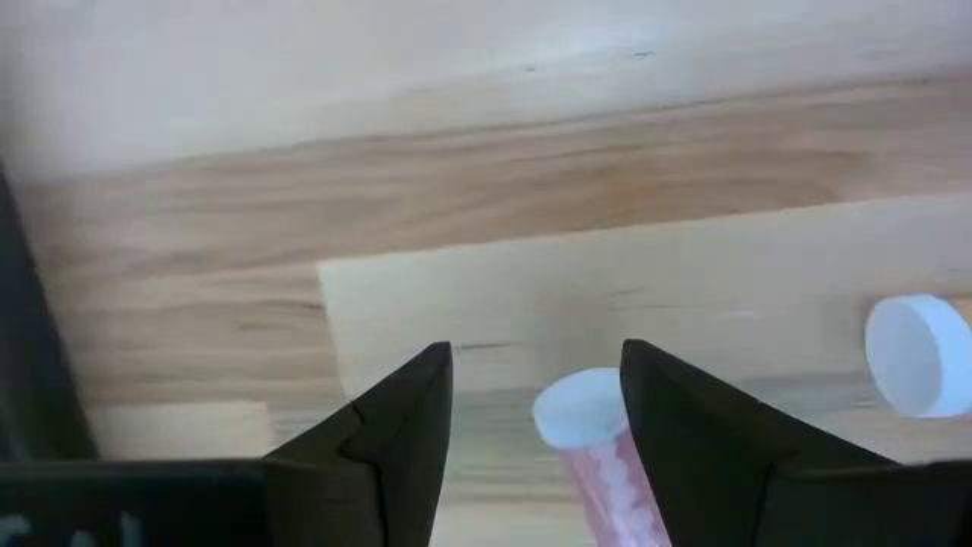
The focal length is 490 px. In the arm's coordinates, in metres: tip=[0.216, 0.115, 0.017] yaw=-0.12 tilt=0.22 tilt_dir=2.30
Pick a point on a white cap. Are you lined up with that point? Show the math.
White cap: pixel (919, 335)
Where the gripper would land: (544, 325)
Offset right in the picture ~ 0.081 m
Offset up in the picture ~ 0.008 m, ignoring height (the point only appears below the landing spot because of the viewpoint)
Picture right, in the arm's axes = (cos(yaw), sin(yaw)) = (cos(-0.12), sin(-0.12)) = (0.993, -0.120)
Picture up, in the arm's axes = (-sin(yaw), cos(yaw)) = (0.120, 0.993)
Move = offset right * picture right + offset up * picture up = 0.081 * (0.993, -0.120) + 0.008 * (0.120, 0.993) = (0.081, -0.002) m
Target = tip + move = (0.216, 0.115) + (0.081, -0.002) = (0.297, 0.113) m
Distance to move = sqrt(0.081**2 + (-0.002)**2) = 0.081 m
Lined up (within 0.02 m)? 0.081 >= 0.02, so no
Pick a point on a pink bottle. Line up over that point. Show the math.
Pink bottle: pixel (579, 407)
Where the gripper would land: (544, 325)
Offset right in the picture ~ 0.011 m
Offset up in the picture ~ -0.024 m
Picture right, in the arm's axes = (cos(yaw), sin(yaw)) = (cos(-0.12), sin(-0.12)) = (0.993, -0.120)
Picture up, in the arm's axes = (-sin(yaw), cos(yaw)) = (0.120, 0.993)
Move = offset right * picture right + offset up * picture up = 0.011 * (0.993, -0.120) + (-0.024) * (0.120, 0.993) = (0.008, -0.025) m
Target = tip + move = (0.216, 0.115) + (0.008, -0.025) = (0.224, 0.090) m
Distance to move = sqrt(0.008**2 + (-0.025)**2) = 0.026 m
Lined up to begin with (within 0.02 m)? 0.026 >= 0.02, so no
